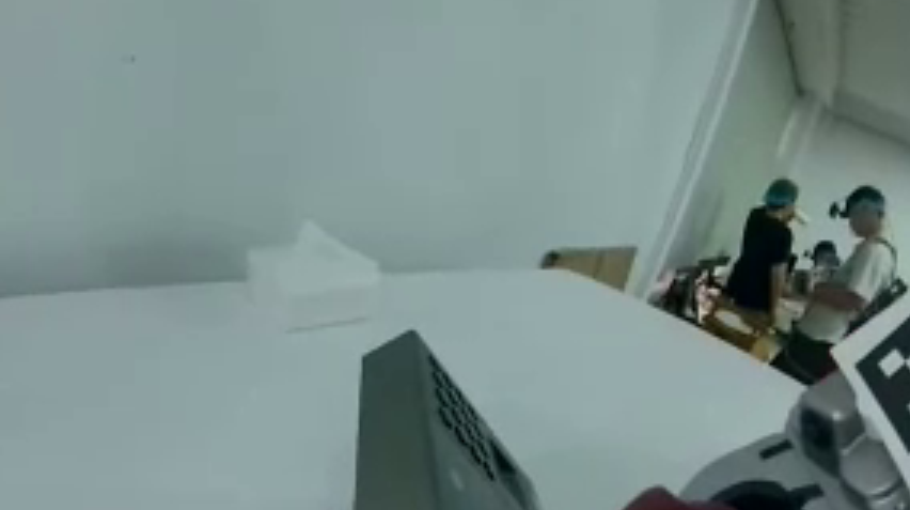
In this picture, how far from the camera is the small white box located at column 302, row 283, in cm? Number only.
40.5
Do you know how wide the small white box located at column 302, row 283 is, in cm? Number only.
11.4
